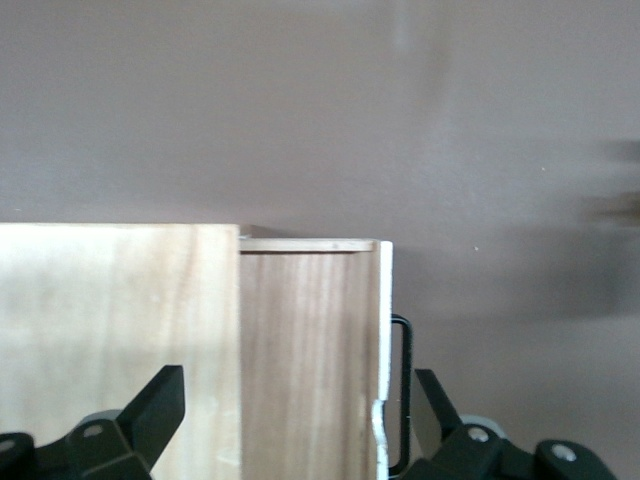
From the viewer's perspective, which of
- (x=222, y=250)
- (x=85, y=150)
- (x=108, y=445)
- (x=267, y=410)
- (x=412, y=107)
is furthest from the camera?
(x=412, y=107)

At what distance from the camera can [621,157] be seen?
567mm

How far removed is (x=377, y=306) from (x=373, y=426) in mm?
111

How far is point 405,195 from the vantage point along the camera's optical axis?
1.735ft

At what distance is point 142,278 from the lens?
11.34 inches

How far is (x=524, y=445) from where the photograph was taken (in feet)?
1.854

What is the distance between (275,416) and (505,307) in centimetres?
36.0

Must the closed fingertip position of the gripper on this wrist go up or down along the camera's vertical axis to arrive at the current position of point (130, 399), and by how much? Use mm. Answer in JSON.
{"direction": "down", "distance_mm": 55}

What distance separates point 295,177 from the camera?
20.03 inches

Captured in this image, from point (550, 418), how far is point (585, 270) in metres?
0.225

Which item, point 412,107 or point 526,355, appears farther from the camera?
point 526,355

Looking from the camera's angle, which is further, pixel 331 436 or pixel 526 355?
pixel 526 355

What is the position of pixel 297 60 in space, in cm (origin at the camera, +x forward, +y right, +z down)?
(50.3, -3.3, -24.0)

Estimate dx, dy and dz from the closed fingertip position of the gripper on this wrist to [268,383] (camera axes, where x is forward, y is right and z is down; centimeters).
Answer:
(22.6, -4.5, 7.8)

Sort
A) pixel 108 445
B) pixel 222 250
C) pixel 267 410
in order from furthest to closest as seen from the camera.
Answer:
pixel 267 410 > pixel 222 250 > pixel 108 445

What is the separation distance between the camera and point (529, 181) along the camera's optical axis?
551 millimetres

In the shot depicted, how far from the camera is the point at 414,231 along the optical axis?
0.532 meters

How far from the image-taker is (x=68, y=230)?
28.0cm

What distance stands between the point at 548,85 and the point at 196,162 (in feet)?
1.646

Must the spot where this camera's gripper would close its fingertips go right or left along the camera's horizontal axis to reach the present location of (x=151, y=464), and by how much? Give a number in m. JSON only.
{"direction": "left", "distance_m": 0.053}

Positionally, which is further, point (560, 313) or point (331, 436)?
point (560, 313)

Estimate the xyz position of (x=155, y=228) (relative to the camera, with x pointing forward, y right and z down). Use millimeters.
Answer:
(288, -125, -12)

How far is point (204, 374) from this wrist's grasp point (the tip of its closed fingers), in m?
0.160

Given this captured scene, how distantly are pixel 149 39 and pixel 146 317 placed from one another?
373 mm

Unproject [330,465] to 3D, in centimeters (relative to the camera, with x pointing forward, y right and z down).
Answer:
(39.8, 0.8, 22.9)

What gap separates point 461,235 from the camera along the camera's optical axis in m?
0.541

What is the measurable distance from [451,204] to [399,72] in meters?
0.193
